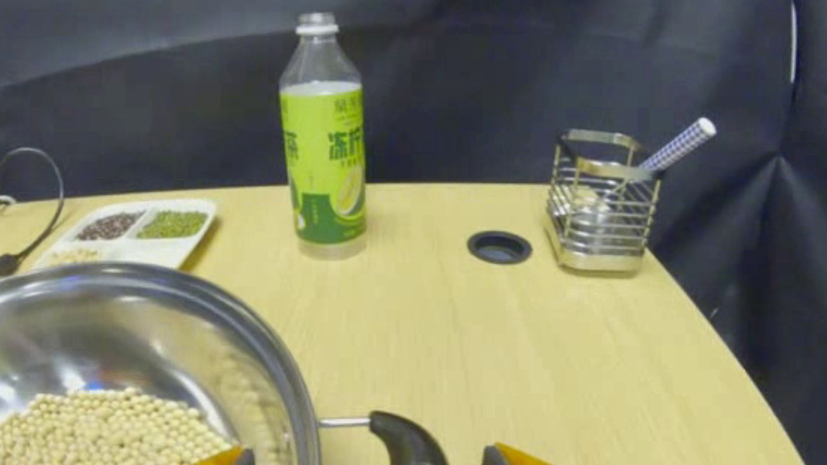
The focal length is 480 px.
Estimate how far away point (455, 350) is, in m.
0.292
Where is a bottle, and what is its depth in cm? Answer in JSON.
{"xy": [321, 88], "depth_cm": 32.0}
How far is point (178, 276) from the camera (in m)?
0.238
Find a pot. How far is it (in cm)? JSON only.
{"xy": [108, 324], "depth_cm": 24.8}
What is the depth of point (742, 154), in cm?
55.4
